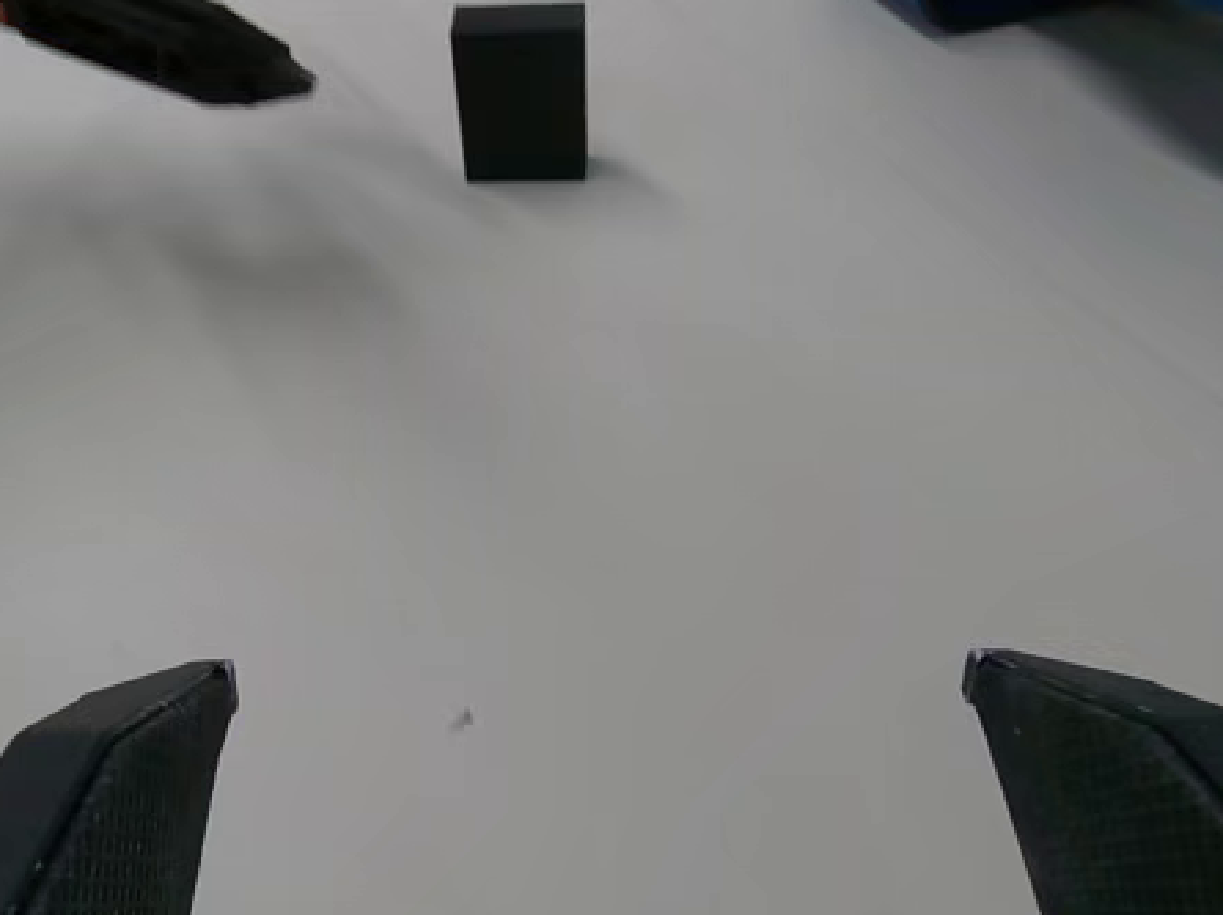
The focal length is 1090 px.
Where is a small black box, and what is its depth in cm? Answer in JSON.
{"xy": [518, 56], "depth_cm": 34.0}
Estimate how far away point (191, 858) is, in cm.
8.9
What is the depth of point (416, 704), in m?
0.244
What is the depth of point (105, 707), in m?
0.085
